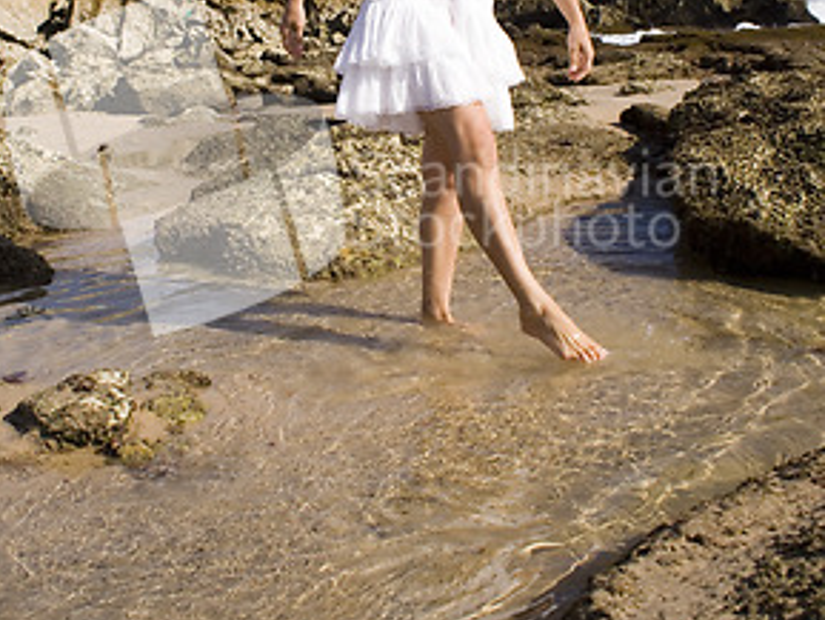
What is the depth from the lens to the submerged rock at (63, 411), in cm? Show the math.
Edges: (7, 415), (129, 427)
True size across the line of sight ≈ 33.0 cm
Apparent size = sqrt((129 - 7)^2 + (427 - 415)^2) = 123 px
Focal length ≈ 1030 px
Distance = focal length * true size / apparent size = 1030 * 33.0 / 123 = 276.3 cm
